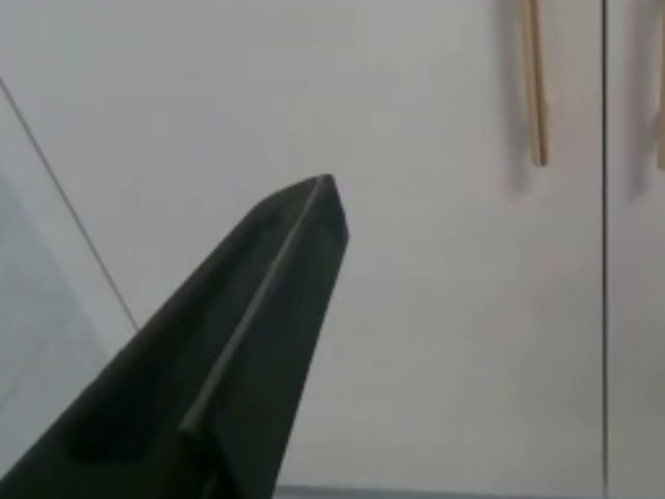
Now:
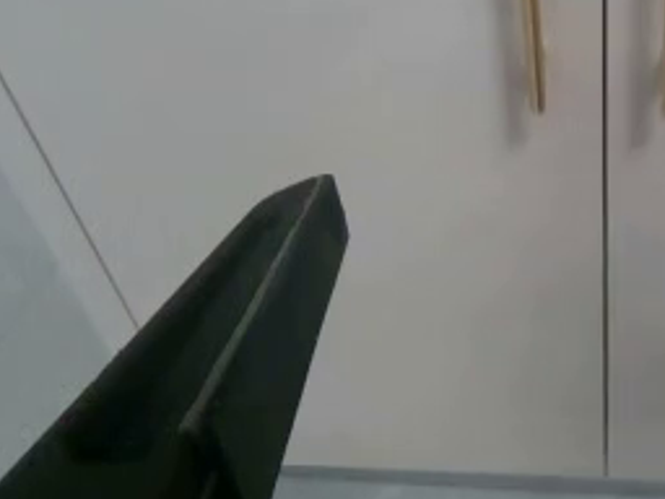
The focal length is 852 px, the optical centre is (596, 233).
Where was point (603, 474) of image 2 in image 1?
[603, 493]
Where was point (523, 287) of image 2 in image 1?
[526, 321]
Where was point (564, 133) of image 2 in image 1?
[566, 180]
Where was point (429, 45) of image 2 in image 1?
[437, 99]
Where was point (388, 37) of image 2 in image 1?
[397, 92]
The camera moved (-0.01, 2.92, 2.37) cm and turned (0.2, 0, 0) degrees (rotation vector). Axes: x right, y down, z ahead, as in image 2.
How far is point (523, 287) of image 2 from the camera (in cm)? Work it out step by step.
Match in image 1: (526, 321)
Lens distortion: small
Corrected for the turn = (526, 321) rotated by (-0.2, 0, 0) degrees = (526, 324)
Disparity in y = 324 - 287 = 37 px
Pixels from centre = 324 - 233 = 91 px
Depth = (focal length × move down - pixels from centre × move ahead) / disparity = (852 × 2.92 - 91 × 2.37) / 37 = (2487.84 - 215.67) / 37 = 2272.17 / 37 = 61.4 cm
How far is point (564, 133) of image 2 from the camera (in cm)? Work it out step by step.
Match in image 1: (566, 180)
Lens distortion: small
Corrected for the turn = (566, 180) rotated by (-0.2, 0, 0) degrees = (566, 183)
Disparity in y = 183 - 133 = 50 px
Pixels from centre = 183 - 233 = -50 px
Depth = (focal length × move down - pixels from centre × move ahead) / disparity = (852 × 2.92 - (-50) × 2.37) / 50 = (2487.84 - (-118.5)) / 50 = 2606.34 / 50 = 52.1 cm
